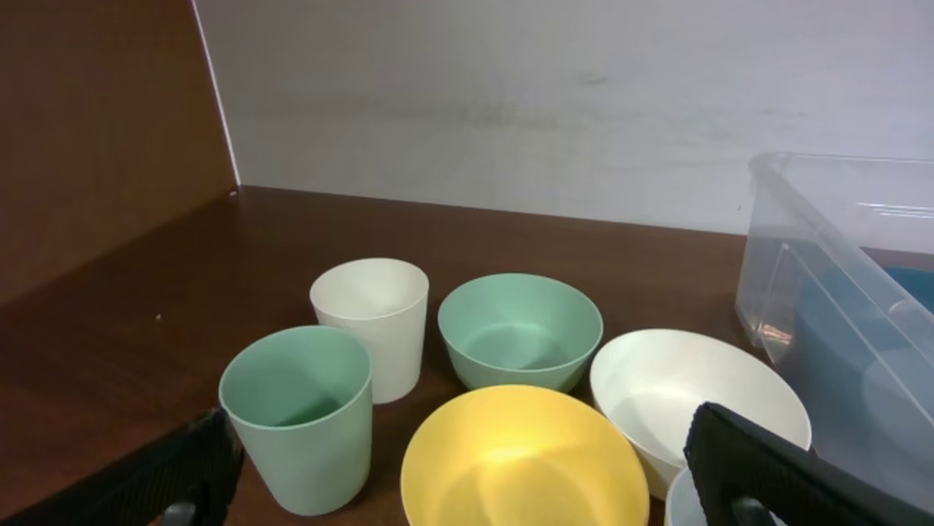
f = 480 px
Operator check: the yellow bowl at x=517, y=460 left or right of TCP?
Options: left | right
right
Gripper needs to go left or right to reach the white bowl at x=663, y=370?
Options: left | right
right
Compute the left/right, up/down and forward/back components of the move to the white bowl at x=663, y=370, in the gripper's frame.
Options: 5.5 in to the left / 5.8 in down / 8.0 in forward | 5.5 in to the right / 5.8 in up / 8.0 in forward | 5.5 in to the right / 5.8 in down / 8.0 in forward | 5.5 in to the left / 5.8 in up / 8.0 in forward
5.5 in to the right / 5.8 in down / 8.0 in forward
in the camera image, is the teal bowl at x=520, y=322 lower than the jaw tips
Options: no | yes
no
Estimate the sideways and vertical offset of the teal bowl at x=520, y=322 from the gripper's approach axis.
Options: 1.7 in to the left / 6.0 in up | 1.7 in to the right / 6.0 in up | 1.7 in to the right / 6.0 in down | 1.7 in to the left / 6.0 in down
1.7 in to the right / 6.0 in down
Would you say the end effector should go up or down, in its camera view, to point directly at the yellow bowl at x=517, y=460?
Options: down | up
down
